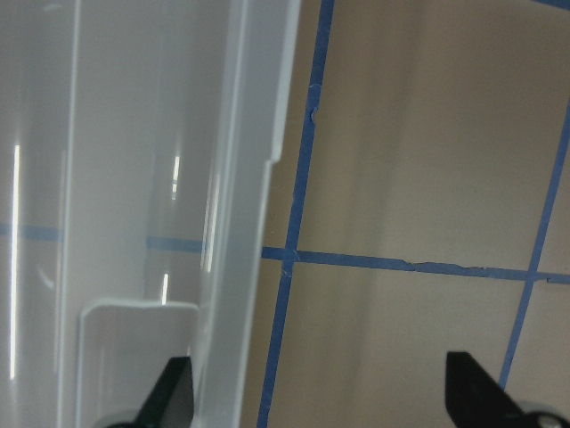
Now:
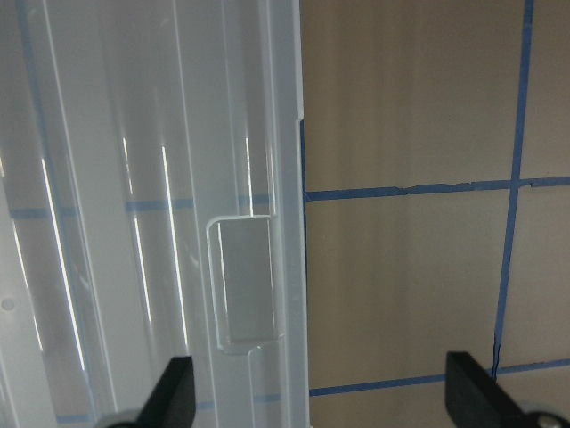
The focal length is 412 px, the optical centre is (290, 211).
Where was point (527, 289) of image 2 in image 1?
[524, 397]
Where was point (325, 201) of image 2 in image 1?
[317, 264]
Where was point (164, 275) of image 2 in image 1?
[91, 332]
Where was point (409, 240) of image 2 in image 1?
[406, 325]
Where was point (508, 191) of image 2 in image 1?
[522, 283]
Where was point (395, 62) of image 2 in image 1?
[427, 114]
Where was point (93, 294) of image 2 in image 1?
out of view
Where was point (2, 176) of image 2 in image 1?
out of view
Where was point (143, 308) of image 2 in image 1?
[54, 372]
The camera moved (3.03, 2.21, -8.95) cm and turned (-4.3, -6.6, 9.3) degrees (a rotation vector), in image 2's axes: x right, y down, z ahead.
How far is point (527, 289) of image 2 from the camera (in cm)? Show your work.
In image 1: (524, 397)
Lens distortion: small
With the camera's turn undone = (524, 397) rotated by (4.3, 6.6, -9.3) degrees = (610, 329)
Parallax in x = 610 − 527 = 83 px
Pixels from centre = 610 − 290 = 320 px
Depth = (focal length × move right − pixels from centre × move ahead) / parallax = (412 × 3.03 − 320 × (-8.95)) / 83 = (1248.36 − (-2864)) / 83 = 4112.36 / 83 = 49.5 cm
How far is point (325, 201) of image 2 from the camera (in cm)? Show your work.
In image 1: (317, 264)
Lens distortion: small
With the camera's turn undone = (317, 264) rotated by (4.3, 6.6, -9.3) degrees = (371, 225)
Parallax in x = 371 − 325 = 46 px
Pixels from centre = 371 − 290 = 81 px
Depth = (focal length × move right − pixels from centre × move ahead) / parallax = (412 × 3.03 − 81 × (-8.95)) / 46 = (1248.36 − (-724.95)) / 46 = 1973.31 / 46 = 42.9 cm
